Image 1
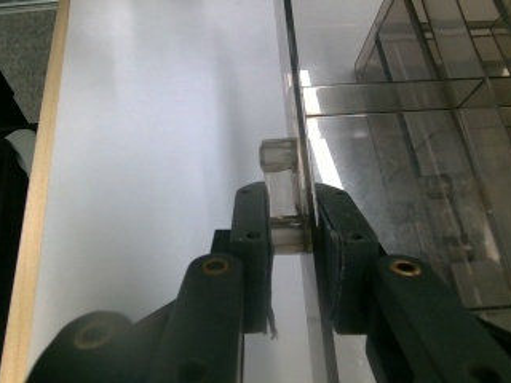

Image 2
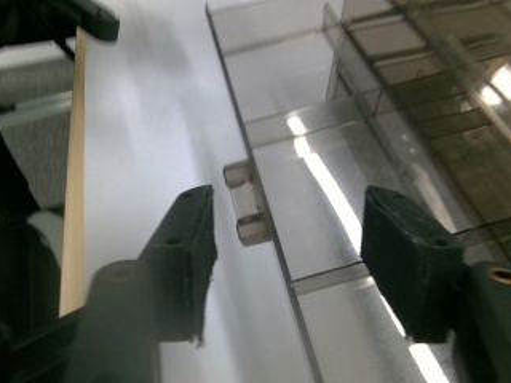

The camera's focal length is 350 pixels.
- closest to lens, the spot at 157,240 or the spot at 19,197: The spot at 157,240.
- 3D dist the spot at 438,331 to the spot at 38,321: 29.1 cm.
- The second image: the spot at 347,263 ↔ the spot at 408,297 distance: 12.5 cm.
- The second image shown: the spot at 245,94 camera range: 28.2 cm.
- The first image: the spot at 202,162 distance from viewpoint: 19.8 cm.
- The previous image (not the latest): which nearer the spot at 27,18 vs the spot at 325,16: The spot at 325,16.
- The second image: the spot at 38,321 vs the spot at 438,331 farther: The spot at 38,321.
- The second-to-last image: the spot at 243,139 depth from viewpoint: 20.4 cm.
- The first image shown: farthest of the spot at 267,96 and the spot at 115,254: The spot at 267,96.
